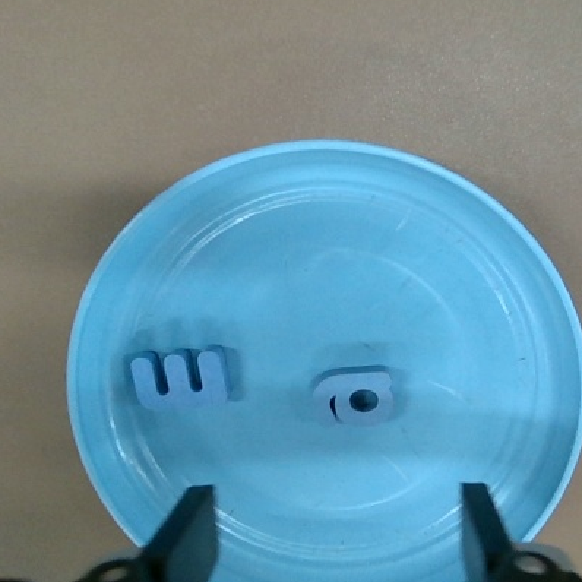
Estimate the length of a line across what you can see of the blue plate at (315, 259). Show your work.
Actual size ~ 19.5 cm
Edge pixels: (130, 537), (521, 226)
Size in the image = sqrt((521 - 130)**2 + (537 - 226)**2) = 500 px
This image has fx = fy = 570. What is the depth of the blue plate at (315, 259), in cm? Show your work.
Distance from the camera = focal length * actual size / size in the image = 570 * 19.5 / 500 = 22.2 cm
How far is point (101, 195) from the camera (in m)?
0.221
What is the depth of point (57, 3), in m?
0.205
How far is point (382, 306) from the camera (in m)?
0.227
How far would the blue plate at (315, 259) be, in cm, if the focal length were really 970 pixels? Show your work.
Distance from the camera = focal length * actual size / size in the image = 970 * 19.5 / 500 = 37.8 cm
